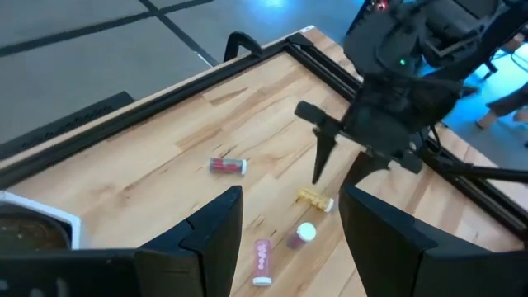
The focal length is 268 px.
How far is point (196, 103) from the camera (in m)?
0.547
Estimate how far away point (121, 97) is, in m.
0.827
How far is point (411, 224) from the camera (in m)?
0.070
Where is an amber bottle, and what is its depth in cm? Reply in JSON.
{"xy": [314, 199], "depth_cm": 49.8}
